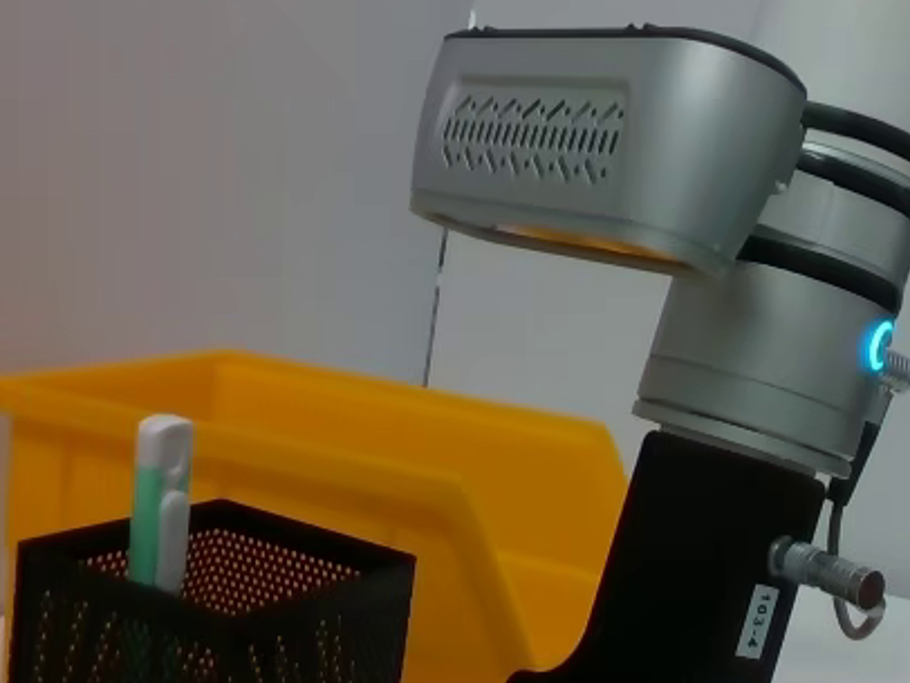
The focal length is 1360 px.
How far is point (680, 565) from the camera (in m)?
0.316
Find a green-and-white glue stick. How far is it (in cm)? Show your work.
Location: (160, 496)
Edge pixels: (132, 501), (188, 505)
Size in pixels = sqrt((188 - 132)^2 + (505 - 501)^2) = 56 px
Physical size: about 1.4 cm
Distance = focal length * physical size / size in pixels = 1360 * 1.4 / 56 = 34.0 cm
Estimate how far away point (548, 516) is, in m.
0.551
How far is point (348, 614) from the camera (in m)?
0.347
